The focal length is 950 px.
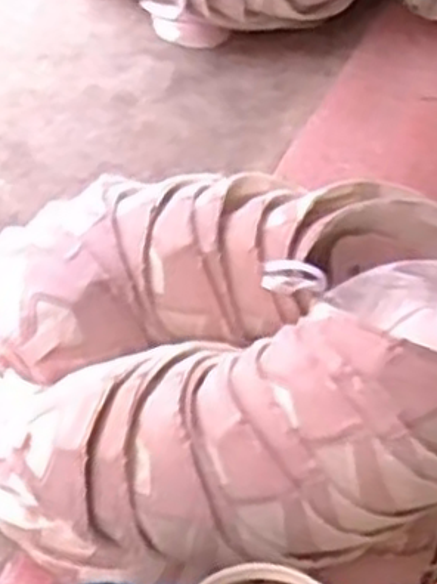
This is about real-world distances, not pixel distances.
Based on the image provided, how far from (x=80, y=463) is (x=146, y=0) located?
3.099 ft

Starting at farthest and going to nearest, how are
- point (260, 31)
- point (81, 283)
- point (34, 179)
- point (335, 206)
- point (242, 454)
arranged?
point (260, 31), point (34, 179), point (335, 206), point (81, 283), point (242, 454)

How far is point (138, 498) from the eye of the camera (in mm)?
723

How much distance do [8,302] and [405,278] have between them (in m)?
0.353

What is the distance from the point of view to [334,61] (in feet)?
4.726

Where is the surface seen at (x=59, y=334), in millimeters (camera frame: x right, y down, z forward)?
(-126, 33, 772)

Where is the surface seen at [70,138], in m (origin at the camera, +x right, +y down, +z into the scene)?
(-0.206, -0.213, 1.313)

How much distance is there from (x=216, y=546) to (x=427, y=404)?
18.7 cm

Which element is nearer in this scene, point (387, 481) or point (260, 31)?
point (387, 481)

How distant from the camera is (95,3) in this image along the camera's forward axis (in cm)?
151.7

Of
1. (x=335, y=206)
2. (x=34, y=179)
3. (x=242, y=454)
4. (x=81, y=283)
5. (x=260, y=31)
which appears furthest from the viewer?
(x=260, y=31)

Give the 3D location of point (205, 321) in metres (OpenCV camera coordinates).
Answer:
(-0.010, 0.025, 0.825)

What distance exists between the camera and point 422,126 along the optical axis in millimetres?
1313

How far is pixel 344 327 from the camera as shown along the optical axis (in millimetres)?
736

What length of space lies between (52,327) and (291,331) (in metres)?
0.189

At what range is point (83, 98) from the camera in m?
1.361

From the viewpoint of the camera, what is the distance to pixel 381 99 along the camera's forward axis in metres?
1.353

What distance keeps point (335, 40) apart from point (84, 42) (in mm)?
390

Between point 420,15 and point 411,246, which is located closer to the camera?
point 411,246

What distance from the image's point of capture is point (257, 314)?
82.8 centimetres

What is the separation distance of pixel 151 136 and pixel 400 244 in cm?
49.3

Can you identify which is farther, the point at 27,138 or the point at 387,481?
the point at 27,138

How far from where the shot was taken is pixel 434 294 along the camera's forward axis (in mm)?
887
